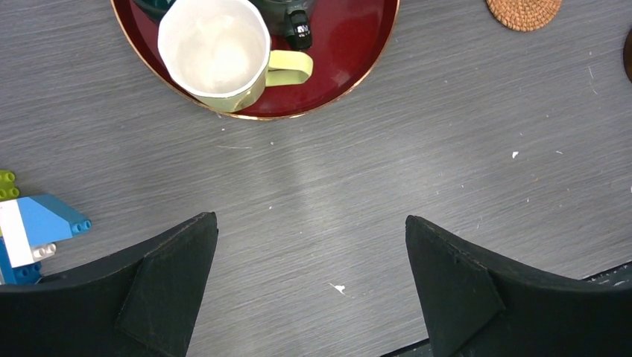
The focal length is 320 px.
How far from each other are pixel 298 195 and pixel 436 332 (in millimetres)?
271

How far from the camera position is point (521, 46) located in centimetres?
40.6

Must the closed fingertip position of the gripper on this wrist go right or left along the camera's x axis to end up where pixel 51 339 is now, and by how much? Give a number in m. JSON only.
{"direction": "left", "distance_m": 0.046}

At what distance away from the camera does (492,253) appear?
0.316 feet

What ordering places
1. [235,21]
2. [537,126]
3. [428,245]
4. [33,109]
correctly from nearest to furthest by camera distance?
1. [428,245]
2. [235,21]
3. [33,109]
4. [537,126]

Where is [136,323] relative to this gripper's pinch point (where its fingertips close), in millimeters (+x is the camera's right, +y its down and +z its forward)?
(-44, 19, -67)

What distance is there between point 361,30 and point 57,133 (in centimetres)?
34.8

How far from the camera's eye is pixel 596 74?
1.388 feet

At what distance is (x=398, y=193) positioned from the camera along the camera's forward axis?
0.390 metres

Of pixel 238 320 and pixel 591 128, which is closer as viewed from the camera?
pixel 238 320

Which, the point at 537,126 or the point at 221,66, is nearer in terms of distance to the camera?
the point at 221,66

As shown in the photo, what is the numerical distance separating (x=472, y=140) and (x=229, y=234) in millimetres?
316

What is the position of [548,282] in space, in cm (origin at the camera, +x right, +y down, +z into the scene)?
(5.1, 2.2, 7.0)

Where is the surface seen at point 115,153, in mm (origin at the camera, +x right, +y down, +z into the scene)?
(-215, -29, 342)

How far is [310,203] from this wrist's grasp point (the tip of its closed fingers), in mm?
226

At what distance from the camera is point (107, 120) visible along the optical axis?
340mm

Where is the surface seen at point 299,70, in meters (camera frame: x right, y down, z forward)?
(-0.014, -0.091, 0.266)

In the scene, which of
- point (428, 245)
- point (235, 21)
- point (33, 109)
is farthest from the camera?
point (33, 109)

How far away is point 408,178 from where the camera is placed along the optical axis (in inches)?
15.40

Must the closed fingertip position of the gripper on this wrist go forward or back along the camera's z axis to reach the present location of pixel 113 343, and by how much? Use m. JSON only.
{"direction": "back", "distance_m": 0.076}

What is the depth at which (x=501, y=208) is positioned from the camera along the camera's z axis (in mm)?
411

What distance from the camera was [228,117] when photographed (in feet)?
1.173

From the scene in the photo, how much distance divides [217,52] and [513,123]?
364mm

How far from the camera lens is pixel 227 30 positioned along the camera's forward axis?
0.918 feet

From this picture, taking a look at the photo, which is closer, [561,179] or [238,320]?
[238,320]

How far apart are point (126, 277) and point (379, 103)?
347mm

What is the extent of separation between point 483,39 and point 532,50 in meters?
0.070
